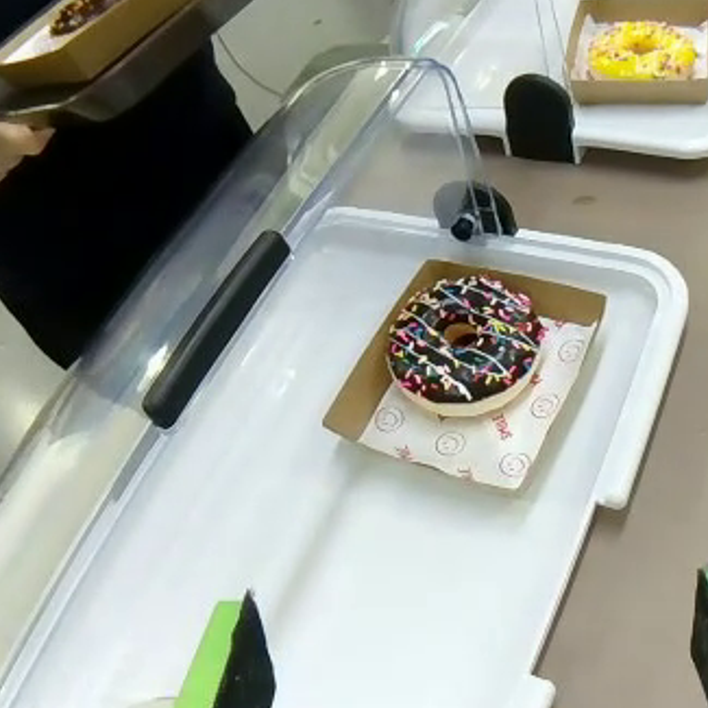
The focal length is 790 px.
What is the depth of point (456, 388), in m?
0.455
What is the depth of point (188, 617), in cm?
43.1
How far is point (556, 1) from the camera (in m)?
0.756
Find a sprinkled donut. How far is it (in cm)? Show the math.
Position in the image: (465, 338)
Opposite edges: (430, 407), (499, 281)
Size in pixels = sqrt((499 - 430)^2 + (407 - 281)^2) = 144 px
True size ≈ 9.1 cm
Depth = focal length * true size / size in pixels = 790 * 9.1 / 144 = 49.9 cm
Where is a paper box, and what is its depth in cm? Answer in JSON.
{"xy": [687, 11], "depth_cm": 67.5}
